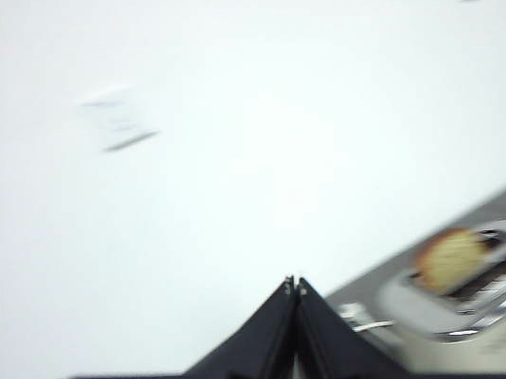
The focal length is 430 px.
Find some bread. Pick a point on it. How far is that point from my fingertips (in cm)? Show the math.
Where the fingertips would meet: pixel (294, 291), depth ≈ 13.3 cm
Bread: pixel (450, 256), depth ≈ 56.3 cm
Ahead = object depth − fingertip depth = 56.3 − 13.3 = 43.0 cm
Right of the fingertips ≈ 20.4 cm
Down from the fingertips ≈ 4.1 cm
Total distance = √(ahead² + right² + down²) = √(43.0² + 20.4² + 4.1²) = 47.8 cm
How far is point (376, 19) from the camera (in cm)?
90.7
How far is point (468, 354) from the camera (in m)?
0.464
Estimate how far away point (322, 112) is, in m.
0.895
